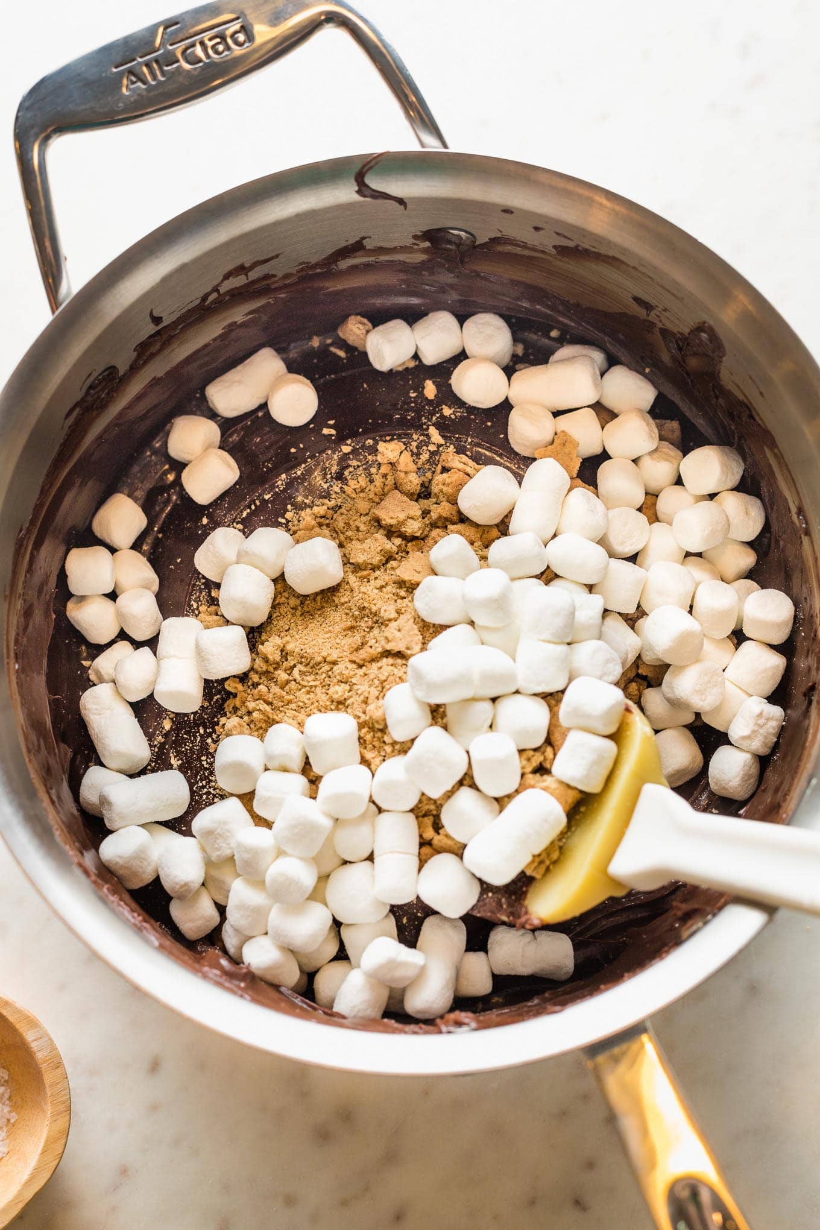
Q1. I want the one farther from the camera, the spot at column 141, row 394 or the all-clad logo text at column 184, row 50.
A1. I think the spot at column 141, row 394.

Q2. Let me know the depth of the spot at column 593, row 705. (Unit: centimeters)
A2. 32cm or so.

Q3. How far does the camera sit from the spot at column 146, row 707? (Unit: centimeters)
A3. It's 37cm away.

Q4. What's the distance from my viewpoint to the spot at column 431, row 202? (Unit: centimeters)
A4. Around 33cm.

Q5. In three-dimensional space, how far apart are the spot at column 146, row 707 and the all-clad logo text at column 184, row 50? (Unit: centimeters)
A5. Somewhere around 18cm.

